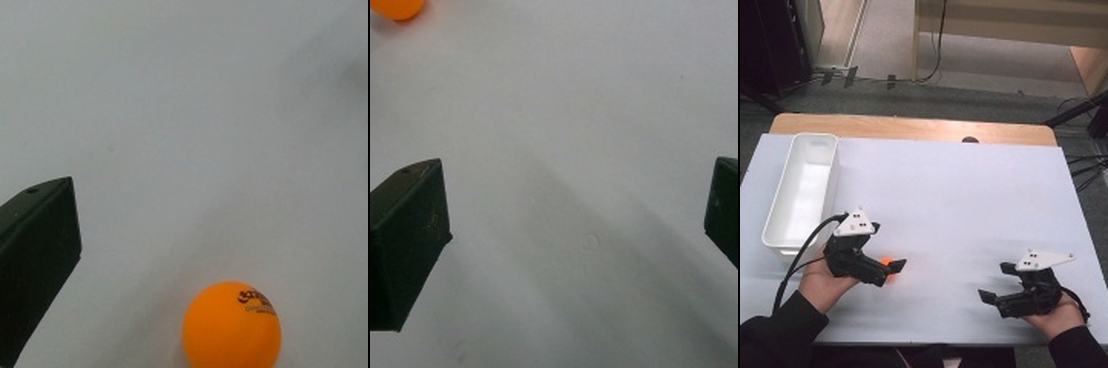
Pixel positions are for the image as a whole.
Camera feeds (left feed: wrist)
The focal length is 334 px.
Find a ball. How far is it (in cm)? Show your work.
Location: (232, 325)
Edge pixels: (183, 324), (279, 324)
Apparent span = 279 - 183 = 96 px
Physical span: about 3.7 cm
Depth = focal length * physical span / apparent span = 334 * 3.7 / 96 = 12.9 cm
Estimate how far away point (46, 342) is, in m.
0.141
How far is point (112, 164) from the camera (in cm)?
20.1
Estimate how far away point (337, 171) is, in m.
0.227
